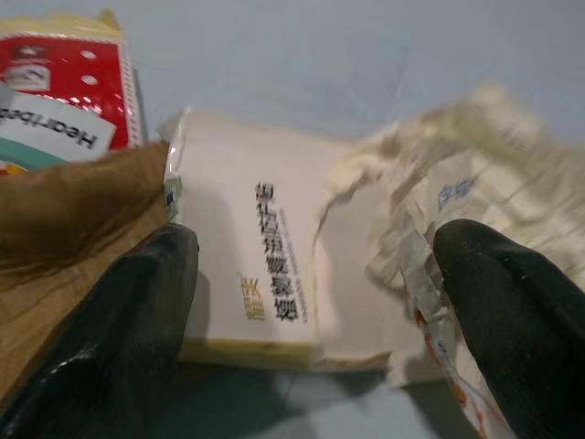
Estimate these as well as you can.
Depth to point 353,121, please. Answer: Depth: 21.1 centimetres.
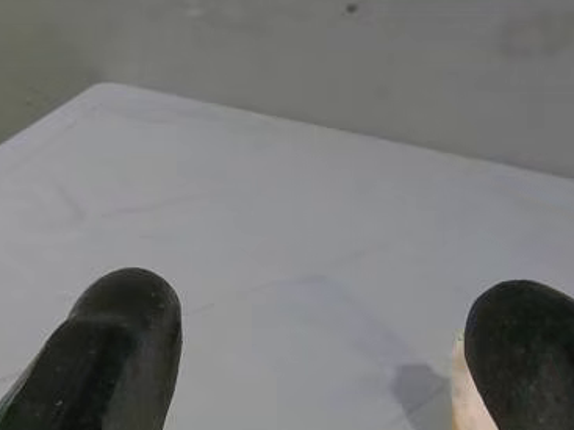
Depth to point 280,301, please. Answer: Depth: 34.0 centimetres.
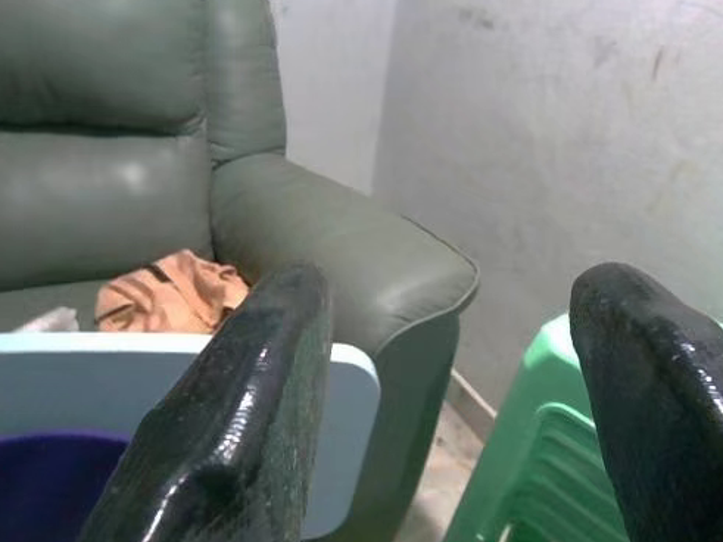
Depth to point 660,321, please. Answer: Depth: 7.2 centimetres.
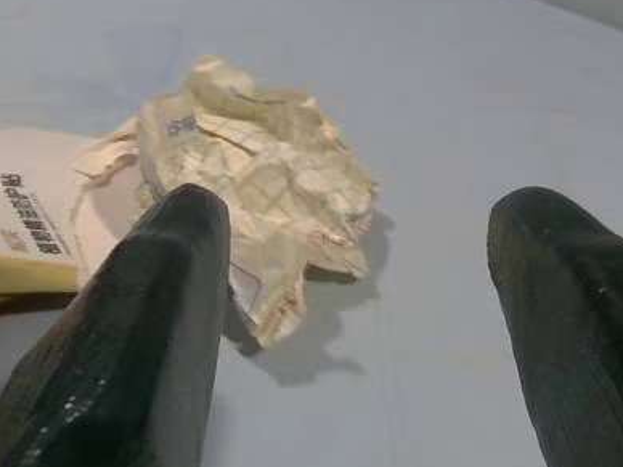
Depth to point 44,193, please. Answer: Depth: 26.8 centimetres.
